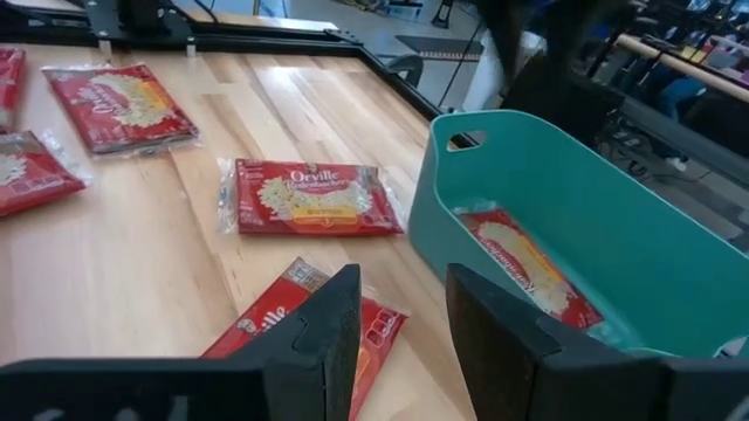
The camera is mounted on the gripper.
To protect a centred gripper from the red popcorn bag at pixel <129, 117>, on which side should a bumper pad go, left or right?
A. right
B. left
B.
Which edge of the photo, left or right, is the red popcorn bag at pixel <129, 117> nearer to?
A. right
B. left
B.
